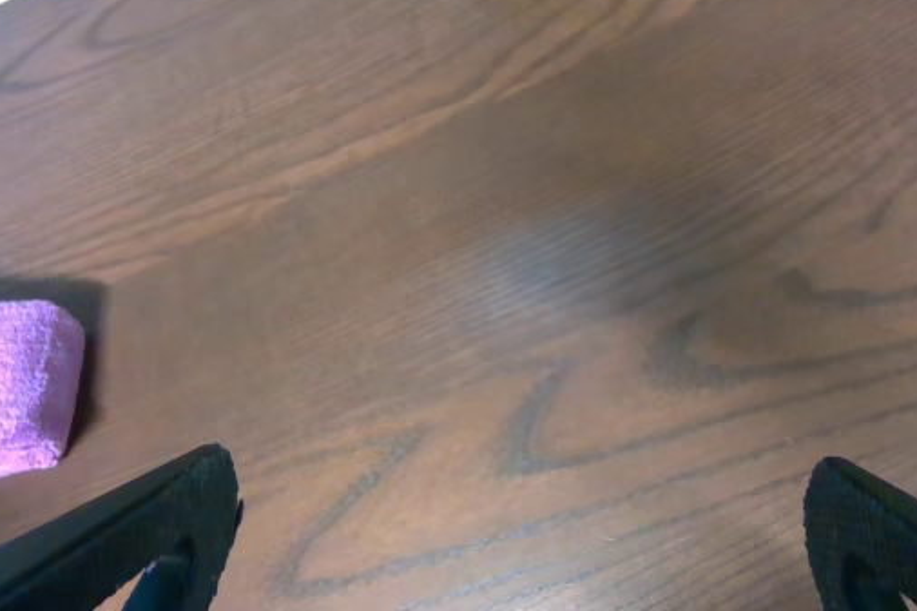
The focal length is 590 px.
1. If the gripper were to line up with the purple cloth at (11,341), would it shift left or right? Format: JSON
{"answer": "left"}
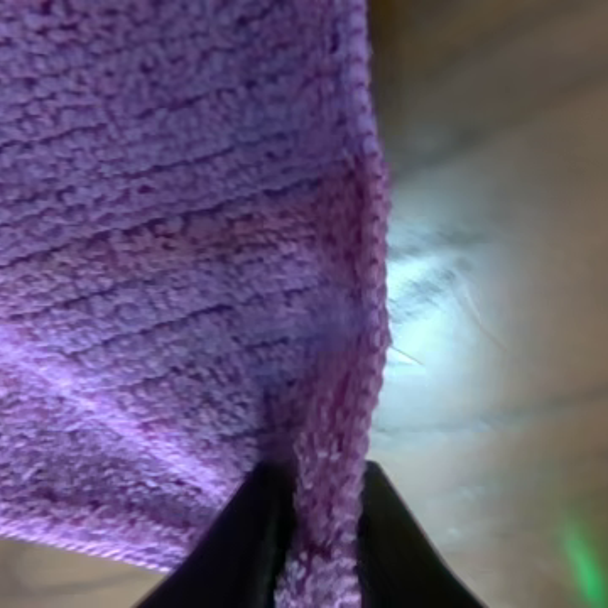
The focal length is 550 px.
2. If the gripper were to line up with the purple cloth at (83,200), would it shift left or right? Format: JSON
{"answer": "left"}
